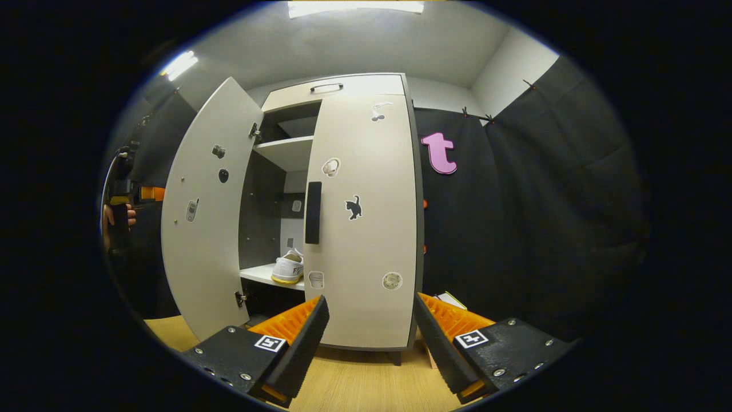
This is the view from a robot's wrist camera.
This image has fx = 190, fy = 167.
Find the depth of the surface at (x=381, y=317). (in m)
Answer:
0.363
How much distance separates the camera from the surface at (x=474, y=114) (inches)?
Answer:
36.4
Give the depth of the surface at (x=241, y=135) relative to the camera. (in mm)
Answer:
408
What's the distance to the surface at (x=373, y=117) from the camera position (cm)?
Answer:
43.5
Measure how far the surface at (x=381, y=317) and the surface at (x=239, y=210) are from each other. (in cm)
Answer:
51.8
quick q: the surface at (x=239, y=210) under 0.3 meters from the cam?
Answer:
No.
